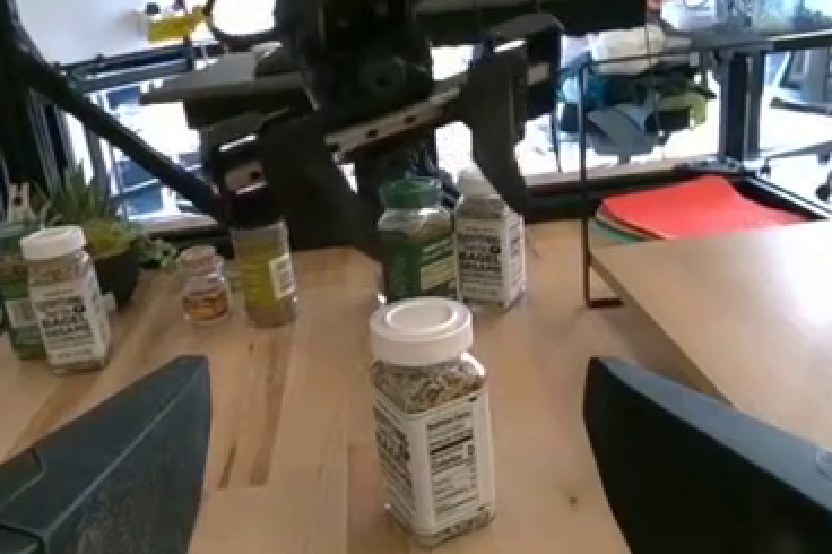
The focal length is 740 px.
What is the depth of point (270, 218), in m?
0.576
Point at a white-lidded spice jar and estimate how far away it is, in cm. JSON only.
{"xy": [487, 222], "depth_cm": 54.6}
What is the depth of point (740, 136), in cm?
287.1
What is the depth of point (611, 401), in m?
0.098
